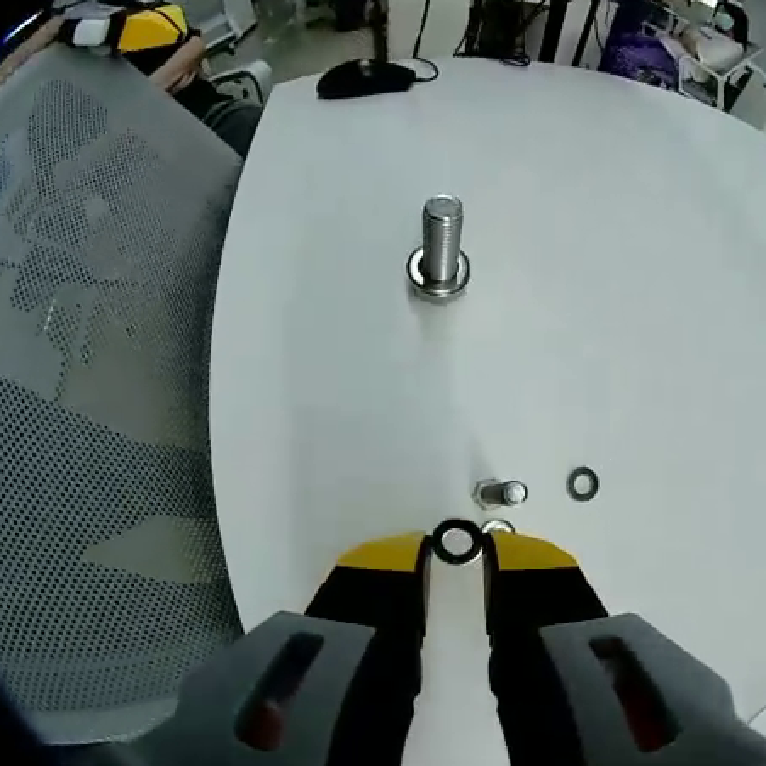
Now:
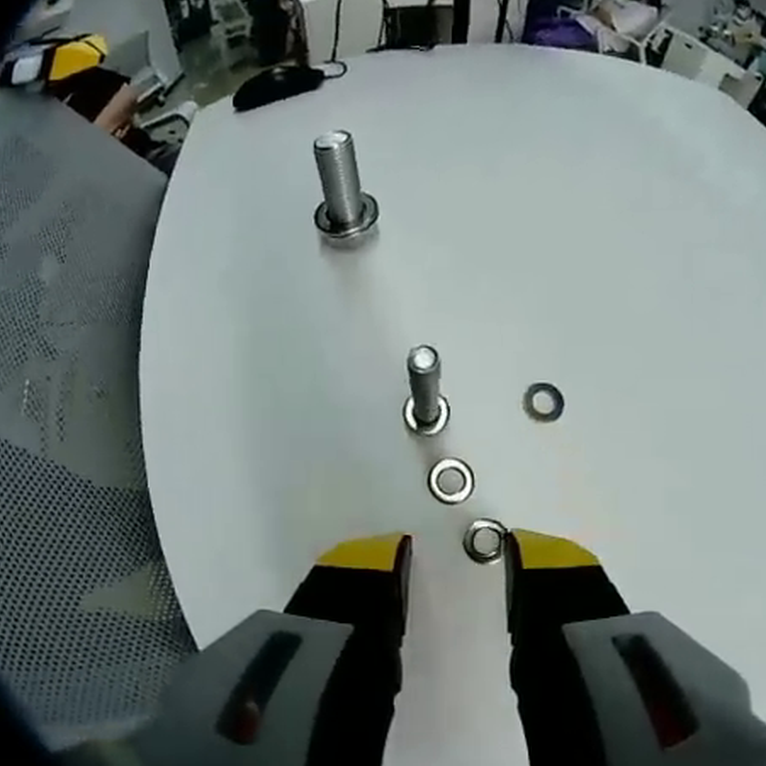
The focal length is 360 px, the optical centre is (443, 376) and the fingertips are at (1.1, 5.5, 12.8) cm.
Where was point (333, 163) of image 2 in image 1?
[440, 232]
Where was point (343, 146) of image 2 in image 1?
[453, 220]
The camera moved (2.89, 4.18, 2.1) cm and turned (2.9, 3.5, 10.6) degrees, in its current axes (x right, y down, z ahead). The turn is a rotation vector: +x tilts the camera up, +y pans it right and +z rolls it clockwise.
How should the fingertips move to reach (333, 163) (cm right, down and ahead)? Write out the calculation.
In image 1: (440, 232)
Lens distortion: too large to triangulate
Depth ≈ 14.2 cm
Right of the camera ≈ -5.2 cm
Down from the camera ≈ -10.0 cm
From the fingertips = (right, down, depth) - fingertips = (-5.2, -10.0, 14.2) - (1.1, 5.5, 12.8) = (-6.3, -15.5, 1.4) cm
Would the fingertips close on that exact spot? no
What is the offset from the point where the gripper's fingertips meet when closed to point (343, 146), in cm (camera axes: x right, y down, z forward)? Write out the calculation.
In image 1: (453, 220)
Lens distortion: too large to triangulate
Depth ≈ 13.6 cm
Right of the camera ≈ -4.6 cm
Down from the camera ≈ -10.6 cm
From the fingertips = (right, down, depth) - fingertips = (-4.6, -10.6, 13.6) - (1.1, 5.5, 12.8) = (-5.7, -16.1, 0.8) cm
Would the fingertips close on that exact spot? no
